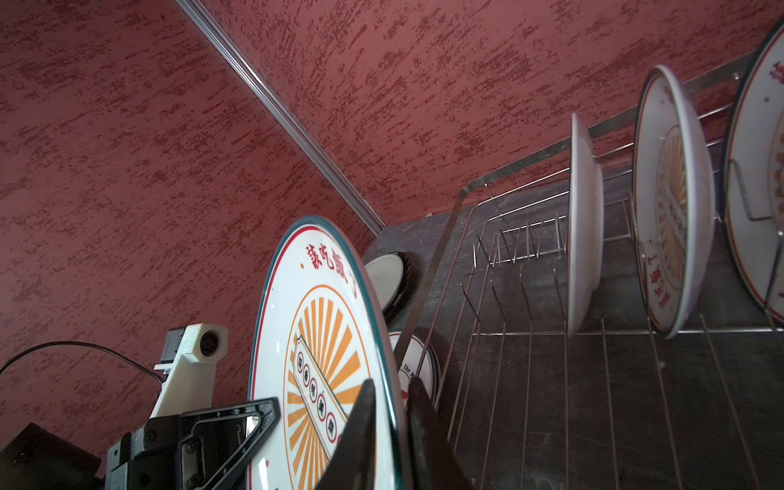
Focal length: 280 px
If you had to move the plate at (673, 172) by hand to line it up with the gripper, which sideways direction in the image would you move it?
left
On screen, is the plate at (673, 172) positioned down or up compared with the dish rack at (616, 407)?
up
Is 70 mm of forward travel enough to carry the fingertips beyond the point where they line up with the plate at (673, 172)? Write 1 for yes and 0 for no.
0
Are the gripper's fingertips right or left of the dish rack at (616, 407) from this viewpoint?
left
